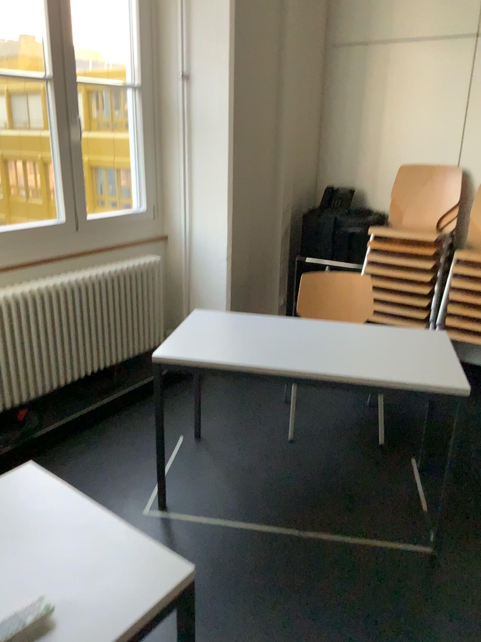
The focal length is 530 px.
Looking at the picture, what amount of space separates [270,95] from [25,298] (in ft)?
6.46

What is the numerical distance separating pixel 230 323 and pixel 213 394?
1003 mm

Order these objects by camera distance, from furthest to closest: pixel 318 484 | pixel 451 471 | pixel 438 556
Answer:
1. pixel 318 484
2. pixel 451 471
3. pixel 438 556

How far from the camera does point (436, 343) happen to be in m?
2.23

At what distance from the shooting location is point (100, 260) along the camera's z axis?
316 centimetres

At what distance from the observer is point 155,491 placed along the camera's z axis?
2.42 metres

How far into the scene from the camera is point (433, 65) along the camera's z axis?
134 inches

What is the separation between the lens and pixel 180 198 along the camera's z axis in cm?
352

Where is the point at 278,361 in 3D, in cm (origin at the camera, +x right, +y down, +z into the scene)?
(15, 18, 208)

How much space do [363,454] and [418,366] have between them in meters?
0.86

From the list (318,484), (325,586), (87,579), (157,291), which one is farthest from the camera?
(157,291)

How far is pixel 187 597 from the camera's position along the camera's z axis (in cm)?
107

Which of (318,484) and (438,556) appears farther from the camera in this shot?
(318,484)

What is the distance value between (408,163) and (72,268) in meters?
2.31

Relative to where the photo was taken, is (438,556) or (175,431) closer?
(438,556)

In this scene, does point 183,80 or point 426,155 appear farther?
point 426,155

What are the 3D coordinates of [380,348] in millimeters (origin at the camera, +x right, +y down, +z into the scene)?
(583, 143, 2199)

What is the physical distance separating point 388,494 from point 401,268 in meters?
1.55

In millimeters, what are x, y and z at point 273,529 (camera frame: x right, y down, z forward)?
(140, 895, 2217)

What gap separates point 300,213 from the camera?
3.94 metres

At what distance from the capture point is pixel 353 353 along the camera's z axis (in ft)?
7.07

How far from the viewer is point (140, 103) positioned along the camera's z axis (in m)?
3.39

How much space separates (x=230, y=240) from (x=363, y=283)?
0.88 m
